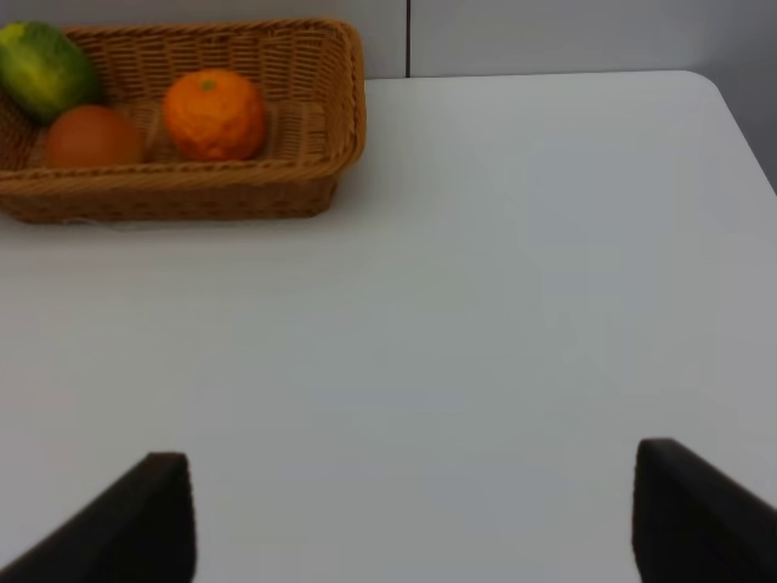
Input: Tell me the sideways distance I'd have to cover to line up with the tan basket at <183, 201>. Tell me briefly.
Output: 13.5 centimetres to the left.
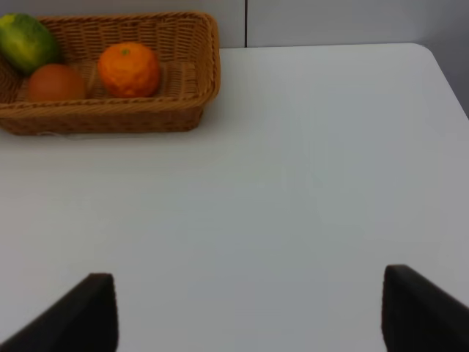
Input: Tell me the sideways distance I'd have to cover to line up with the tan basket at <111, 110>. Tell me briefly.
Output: 12.6 centimetres to the left.
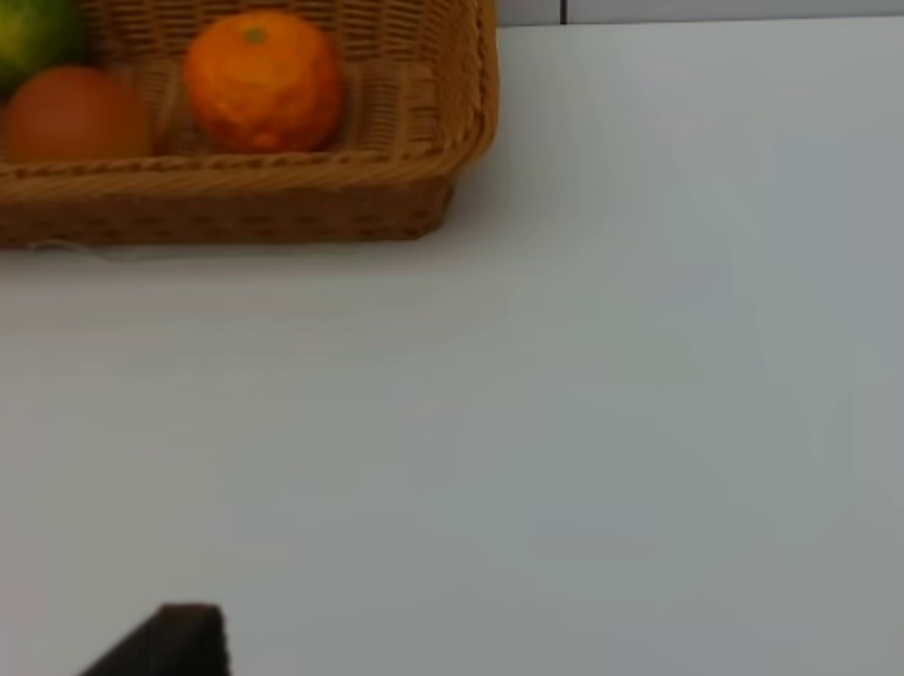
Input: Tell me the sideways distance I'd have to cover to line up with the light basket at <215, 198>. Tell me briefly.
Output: 13.2 centimetres to the left.
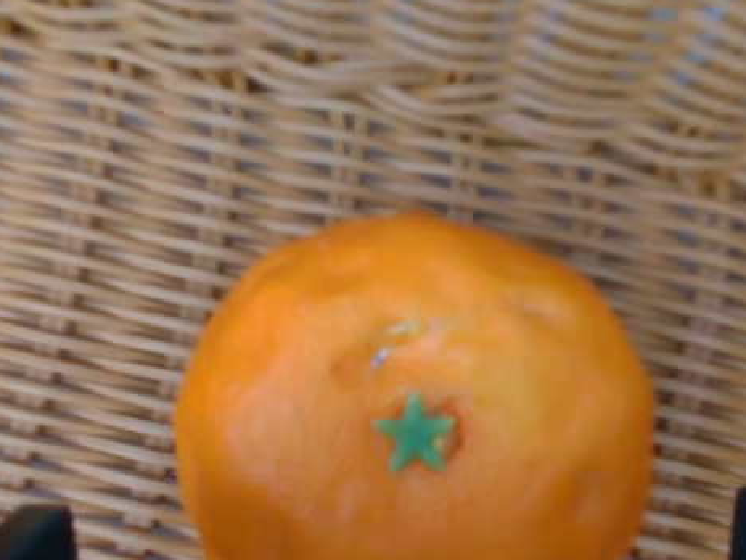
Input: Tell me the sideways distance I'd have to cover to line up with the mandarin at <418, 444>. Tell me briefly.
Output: 0.4 centimetres to the right.
